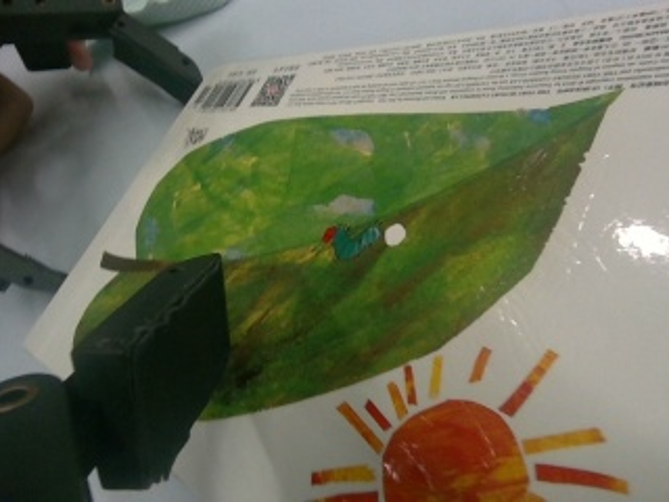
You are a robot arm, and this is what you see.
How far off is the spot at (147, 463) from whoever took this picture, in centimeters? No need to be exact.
7 cm.
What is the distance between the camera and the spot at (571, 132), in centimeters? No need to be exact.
11 cm.
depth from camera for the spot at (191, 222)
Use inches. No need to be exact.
6 in.
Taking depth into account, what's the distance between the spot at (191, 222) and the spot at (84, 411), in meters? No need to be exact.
0.09 m.
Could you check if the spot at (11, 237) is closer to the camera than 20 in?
Yes.
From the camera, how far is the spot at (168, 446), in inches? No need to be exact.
3 in.
